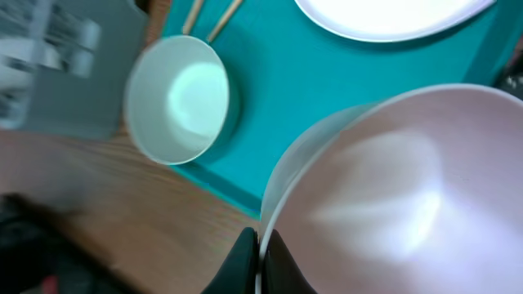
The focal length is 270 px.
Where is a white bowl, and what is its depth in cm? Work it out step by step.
Position in the image: (181, 105)
Edges: (126, 118), (228, 81)
Size in the image = sqrt((228 - 126)**2 + (118 - 81)**2) = 109 px
True size ~ 11.0 cm
Distance from the camera = focal length * true size / size in the image = 270 * 11.0 / 109 = 27.2 cm
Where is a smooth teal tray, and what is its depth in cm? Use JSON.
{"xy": [307, 73], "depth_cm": 24.7}
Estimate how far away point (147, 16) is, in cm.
32.2
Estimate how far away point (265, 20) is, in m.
0.263
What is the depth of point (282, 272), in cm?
6.3
